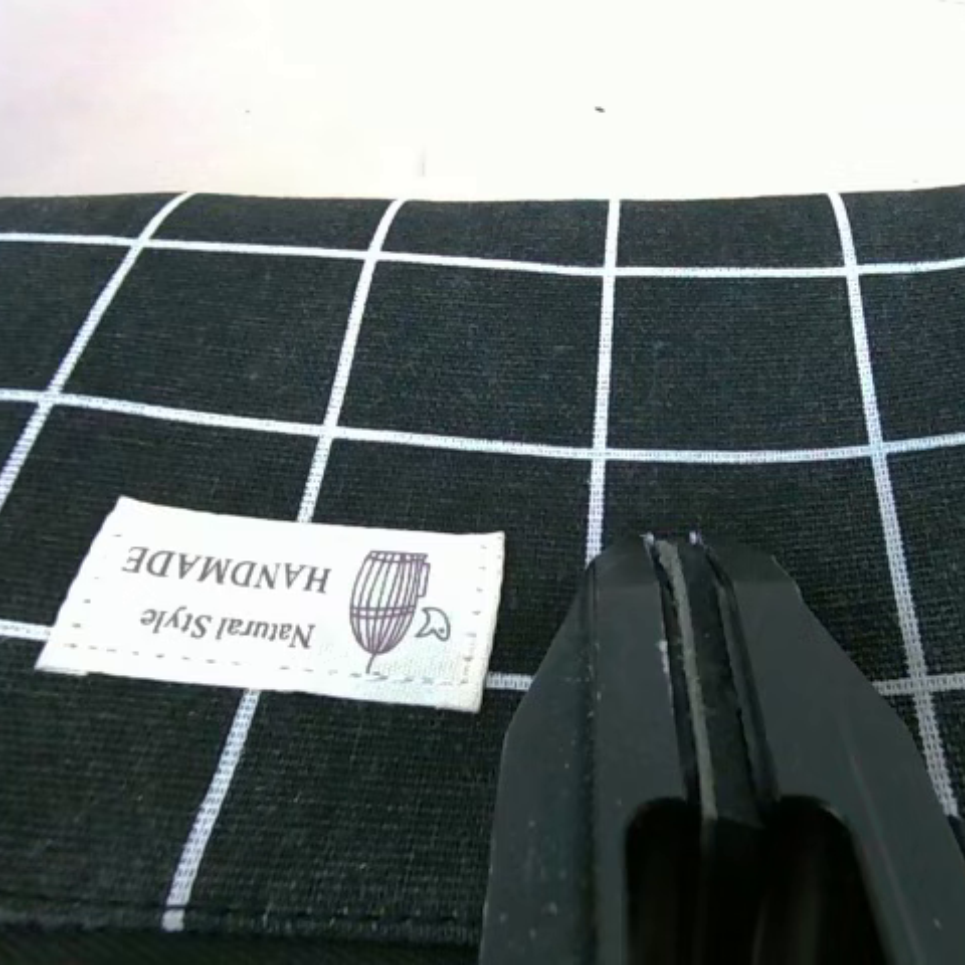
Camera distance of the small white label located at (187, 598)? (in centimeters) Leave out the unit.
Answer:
10.0
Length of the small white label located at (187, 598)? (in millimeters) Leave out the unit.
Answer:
55
